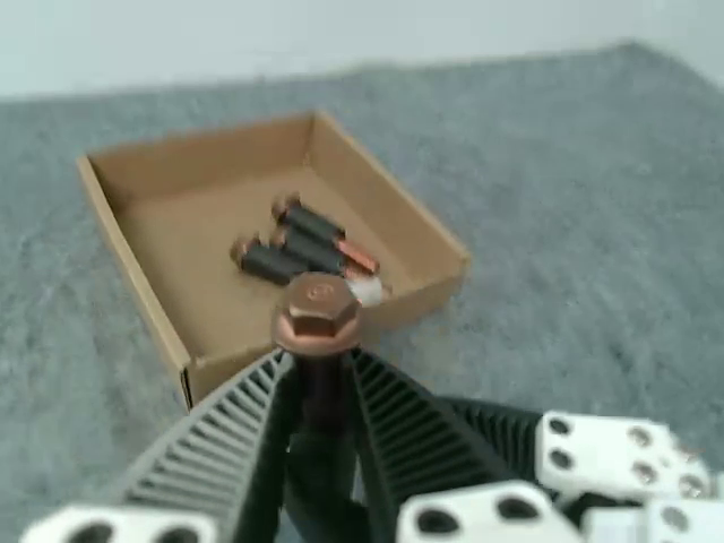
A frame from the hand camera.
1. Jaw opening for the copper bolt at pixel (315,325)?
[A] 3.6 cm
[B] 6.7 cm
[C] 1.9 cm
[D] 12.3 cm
C
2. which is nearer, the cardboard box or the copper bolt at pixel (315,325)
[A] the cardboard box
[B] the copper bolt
B
